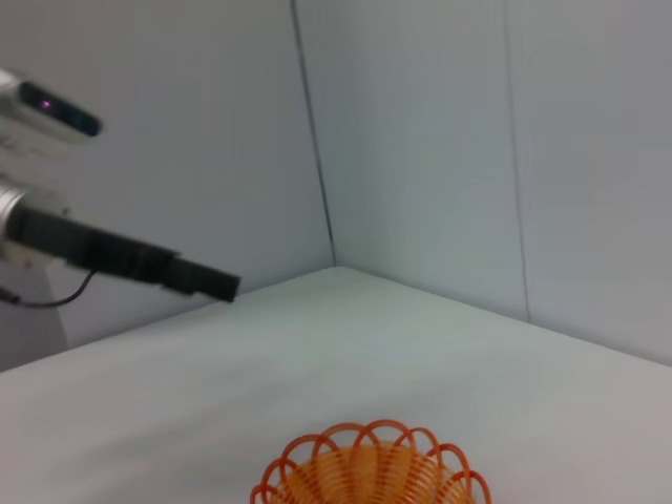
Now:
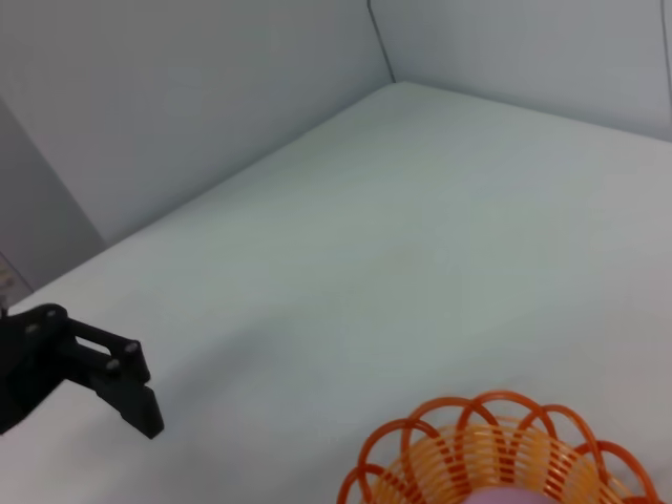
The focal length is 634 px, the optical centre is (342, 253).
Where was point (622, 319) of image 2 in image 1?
[473, 413]
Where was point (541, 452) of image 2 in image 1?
[405, 461]
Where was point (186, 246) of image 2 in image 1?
[143, 353]
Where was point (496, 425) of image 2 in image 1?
[378, 444]
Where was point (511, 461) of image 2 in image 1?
[385, 470]
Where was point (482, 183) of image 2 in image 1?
[392, 332]
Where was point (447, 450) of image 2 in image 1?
[343, 461]
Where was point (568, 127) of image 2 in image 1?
[458, 307]
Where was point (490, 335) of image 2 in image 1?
[383, 417]
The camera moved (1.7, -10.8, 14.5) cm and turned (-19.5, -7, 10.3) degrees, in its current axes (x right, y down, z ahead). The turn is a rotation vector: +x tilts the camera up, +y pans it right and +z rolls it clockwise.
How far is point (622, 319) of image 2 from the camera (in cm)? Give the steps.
In image 1: (473, 413)
Lens distortion: small
With the camera's turn undone = (473, 413) rotated by (19.5, 7, -10.3) degrees = (561, 163)
Parallax in y = 163 − 319 = -156 px
Pixels from centre = 163 − 253 = -90 px
Depth = (focal length × move down − pixels from centre × move ahead) ÷ parallax = (634 × (-10.8) − (-90) × 14.5) ÷ (-156) = (-6847.2 − (-1305)) ÷ (-156) = -5542.2 ÷ (-156) = 35.5 cm
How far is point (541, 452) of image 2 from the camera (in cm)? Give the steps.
In image 1: (405, 461)
Lens distortion: small
With the camera's turn undone = (405, 461) rotated by (19.5, 7, -10.3) degrees = (496, 220)
Parallax in y = 220 − 452 = -232 px
Pixels from centre = 220 − 253 = -33 px
Depth = (focal length × move down − pixels from centre × move ahead) ÷ parallax = (634 × (-10.8) − (-33) × 14.5) ÷ (-232) = (-6847.2 − (-478.5)) ÷ (-232) = -6368.7 ÷ (-232) = 27.5 cm
